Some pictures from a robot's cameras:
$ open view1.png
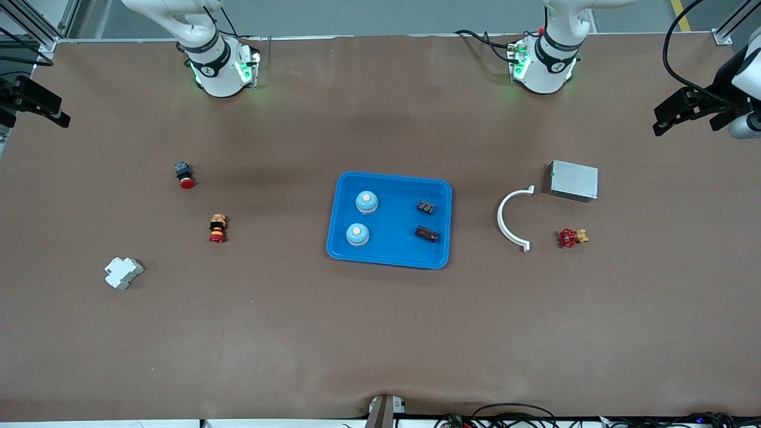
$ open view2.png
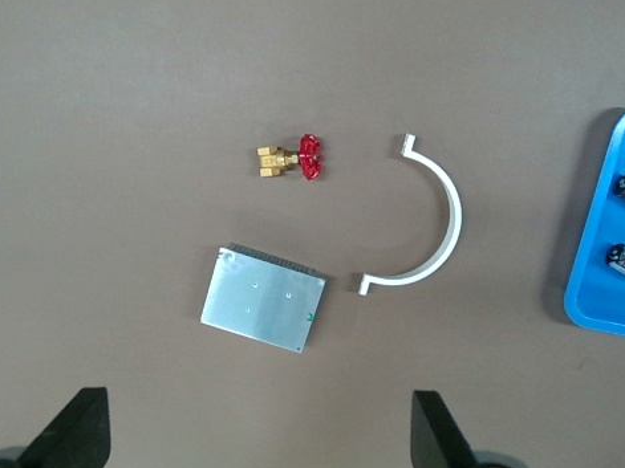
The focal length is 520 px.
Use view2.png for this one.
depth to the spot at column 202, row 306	660 mm
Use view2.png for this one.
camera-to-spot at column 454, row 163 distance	616 mm
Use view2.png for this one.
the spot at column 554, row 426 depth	682 mm
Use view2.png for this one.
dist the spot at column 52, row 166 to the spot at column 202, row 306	258 mm
